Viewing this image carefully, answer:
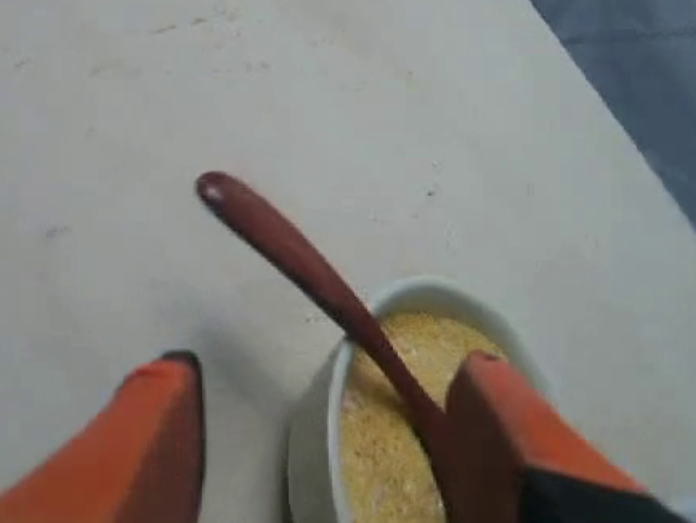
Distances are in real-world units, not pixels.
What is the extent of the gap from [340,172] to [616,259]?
0.774ft

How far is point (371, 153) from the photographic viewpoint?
37.8 cm

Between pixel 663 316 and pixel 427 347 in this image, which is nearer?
pixel 427 347

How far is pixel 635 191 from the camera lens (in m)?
0.563

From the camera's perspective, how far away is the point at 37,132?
0.263 meters

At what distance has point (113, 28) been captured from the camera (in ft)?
0.979

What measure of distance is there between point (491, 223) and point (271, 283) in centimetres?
16.2

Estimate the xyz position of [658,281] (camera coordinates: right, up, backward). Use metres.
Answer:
(0.208, -0.013, -0.543)

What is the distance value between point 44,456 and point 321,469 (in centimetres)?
8.0

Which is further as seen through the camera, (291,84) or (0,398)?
(291,84)

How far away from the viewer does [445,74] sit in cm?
44.6

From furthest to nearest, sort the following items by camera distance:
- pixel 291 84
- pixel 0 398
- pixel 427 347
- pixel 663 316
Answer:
1. pixel 663 316
2. pixel 291 84
3. pixel 427 347
4. pixel 0 398

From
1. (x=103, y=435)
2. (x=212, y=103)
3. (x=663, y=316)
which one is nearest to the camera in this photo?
(x=103, y=435)

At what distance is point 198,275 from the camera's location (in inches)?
11.31

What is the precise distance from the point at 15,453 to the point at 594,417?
1.021 feet

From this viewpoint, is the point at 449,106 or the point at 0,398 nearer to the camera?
the point at 0,398

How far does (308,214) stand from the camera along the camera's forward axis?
33.6cm

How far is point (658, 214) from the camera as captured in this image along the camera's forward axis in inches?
22.78

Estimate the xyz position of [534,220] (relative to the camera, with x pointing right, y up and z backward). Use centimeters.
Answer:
(10.8, 2.4, -46.0)

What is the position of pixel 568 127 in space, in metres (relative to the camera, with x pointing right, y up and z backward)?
(0.147, 0.089, -0.526)

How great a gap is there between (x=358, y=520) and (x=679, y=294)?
39.0cm

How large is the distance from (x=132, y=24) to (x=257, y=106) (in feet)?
0.203

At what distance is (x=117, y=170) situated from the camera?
278mm
